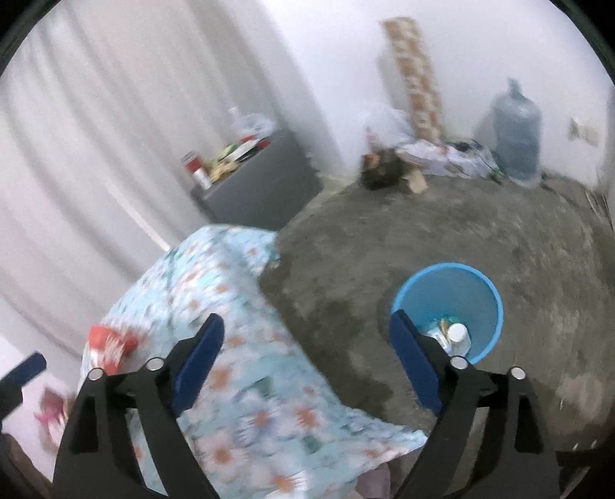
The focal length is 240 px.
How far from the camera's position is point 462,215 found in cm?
78.9

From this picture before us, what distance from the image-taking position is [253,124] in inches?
44.94

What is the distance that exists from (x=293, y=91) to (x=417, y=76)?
0.627m

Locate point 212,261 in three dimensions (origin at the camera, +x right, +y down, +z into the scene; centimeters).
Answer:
(-16.6, 1.3, 40.4)

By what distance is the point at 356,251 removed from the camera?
0.926 metres

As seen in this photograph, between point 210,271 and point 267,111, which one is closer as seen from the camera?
point 210,271

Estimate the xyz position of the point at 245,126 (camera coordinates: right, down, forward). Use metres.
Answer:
(-0.321, -0.690, 1.114)

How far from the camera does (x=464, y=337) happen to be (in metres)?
0.462

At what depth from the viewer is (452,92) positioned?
32.62 inches

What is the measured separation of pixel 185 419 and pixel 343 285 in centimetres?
71.2

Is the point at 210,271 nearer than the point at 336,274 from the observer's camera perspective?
Yes

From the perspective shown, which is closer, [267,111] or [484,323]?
[484,323]

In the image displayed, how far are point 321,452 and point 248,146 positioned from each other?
1158 millimetres

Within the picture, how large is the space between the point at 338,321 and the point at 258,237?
1.259ft

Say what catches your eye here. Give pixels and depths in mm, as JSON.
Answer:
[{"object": "bottle", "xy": [458, 338], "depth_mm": 462}, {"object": "blue wastebasket", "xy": [450, 307], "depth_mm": 553}]

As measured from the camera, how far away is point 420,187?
0.976m

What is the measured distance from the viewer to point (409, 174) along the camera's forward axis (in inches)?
39.79

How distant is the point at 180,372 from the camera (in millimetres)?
66
